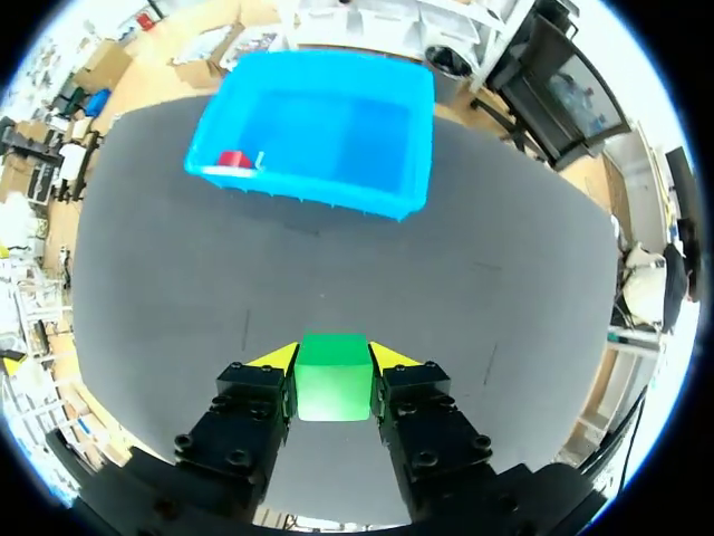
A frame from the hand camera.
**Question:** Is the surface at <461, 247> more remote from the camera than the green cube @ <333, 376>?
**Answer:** yes

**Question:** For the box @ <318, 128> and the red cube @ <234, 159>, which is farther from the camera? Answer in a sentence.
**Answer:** The box is further.

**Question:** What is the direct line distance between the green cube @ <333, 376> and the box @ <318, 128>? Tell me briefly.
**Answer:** About 256 millimeters.

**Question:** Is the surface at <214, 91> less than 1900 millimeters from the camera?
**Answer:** yes

